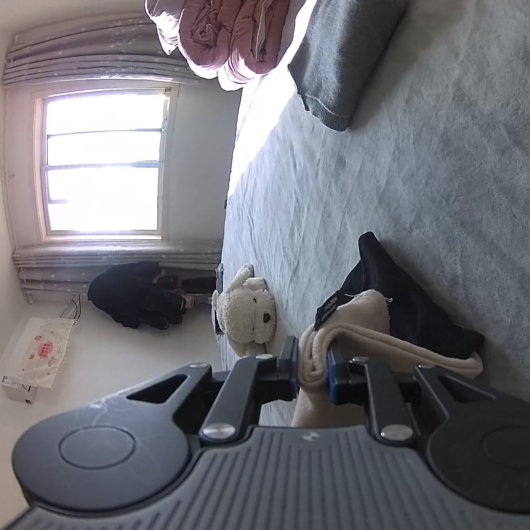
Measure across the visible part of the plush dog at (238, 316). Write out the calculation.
Actual size ≈ 13.7 cm
Edge pixels: (220, 326), (274, 298)
Size in pixels = √((274 - 220)² + (326 - 298)²) = 61 px
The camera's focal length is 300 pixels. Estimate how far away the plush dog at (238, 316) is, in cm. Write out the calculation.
Depth = focal length · actual size / size in pixels = 300 · 13.7 / 61 = 67.4 cm
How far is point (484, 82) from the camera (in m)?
0.157
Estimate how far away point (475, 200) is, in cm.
17.9
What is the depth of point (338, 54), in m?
0.263
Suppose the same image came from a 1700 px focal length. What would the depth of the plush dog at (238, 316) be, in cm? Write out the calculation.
Depth = focal length · actual size / size in pixels = 1700 · 13.7 / 61 = 381.8 cm
